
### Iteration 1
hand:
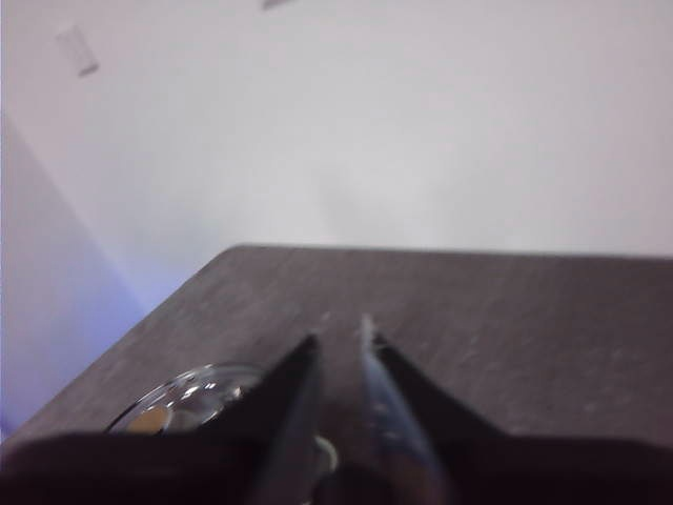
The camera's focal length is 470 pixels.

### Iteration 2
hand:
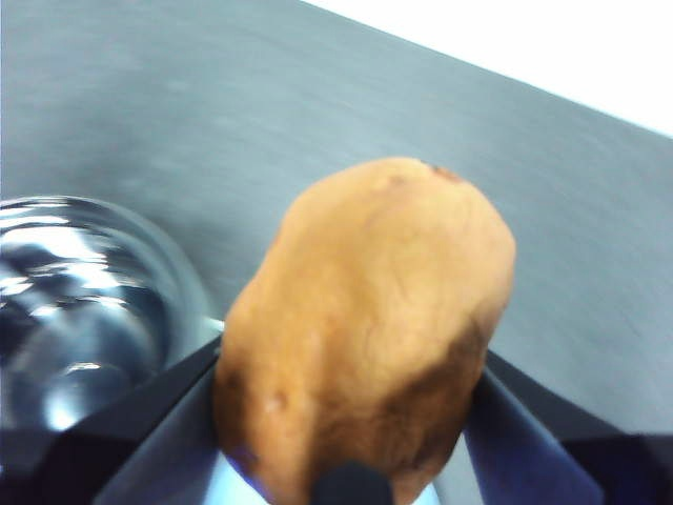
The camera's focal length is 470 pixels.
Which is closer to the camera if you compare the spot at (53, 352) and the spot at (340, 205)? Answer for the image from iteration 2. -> The spot at (340, 205)

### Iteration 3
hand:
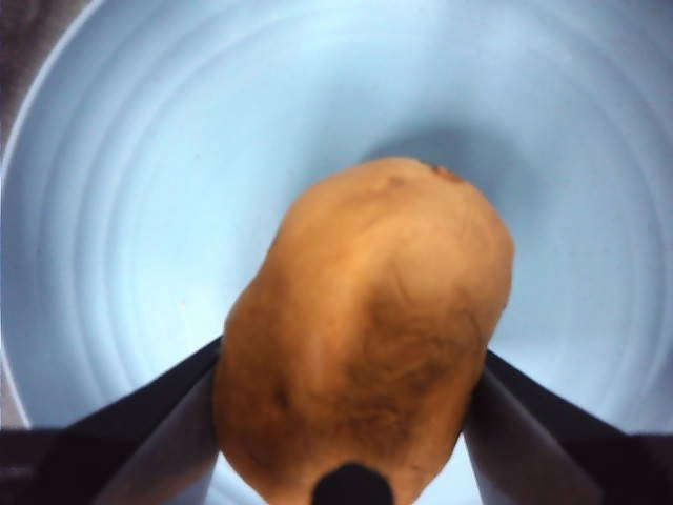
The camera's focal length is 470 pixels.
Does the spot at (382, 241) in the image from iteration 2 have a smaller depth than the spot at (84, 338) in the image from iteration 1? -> Yep

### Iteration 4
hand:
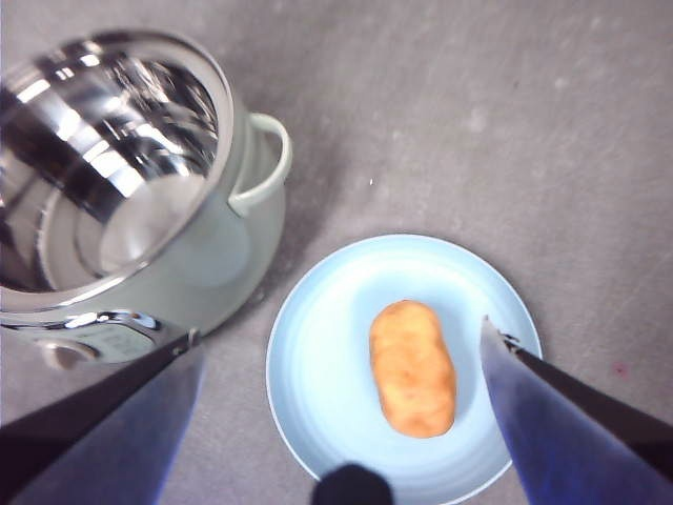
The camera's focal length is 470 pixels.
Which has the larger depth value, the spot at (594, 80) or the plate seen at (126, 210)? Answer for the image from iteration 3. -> The plate seen at (126, 210)
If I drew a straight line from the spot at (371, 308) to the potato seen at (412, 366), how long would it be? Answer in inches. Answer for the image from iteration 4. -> Approximately 3.2 inches
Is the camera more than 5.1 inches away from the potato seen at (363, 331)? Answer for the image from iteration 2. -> Nope
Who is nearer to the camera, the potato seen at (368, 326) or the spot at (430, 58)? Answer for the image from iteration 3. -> The potato seen at (368, 326)
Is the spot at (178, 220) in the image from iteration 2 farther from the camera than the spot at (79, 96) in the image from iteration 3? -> Yep
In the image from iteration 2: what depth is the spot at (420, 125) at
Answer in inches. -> Approximately 23.1 inches
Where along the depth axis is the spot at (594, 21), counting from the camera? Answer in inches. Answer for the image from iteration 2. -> Approximately 20.8 inches
